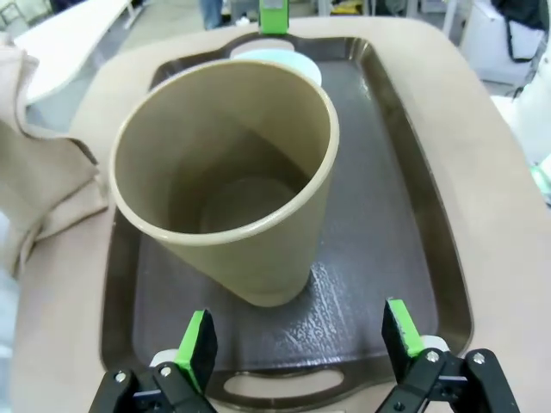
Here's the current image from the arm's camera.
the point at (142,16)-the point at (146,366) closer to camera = the point at (146,366)
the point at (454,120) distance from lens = 12 in
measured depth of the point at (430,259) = 9 in
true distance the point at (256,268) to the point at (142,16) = 136 in
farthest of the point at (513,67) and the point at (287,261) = the point at (513,67)
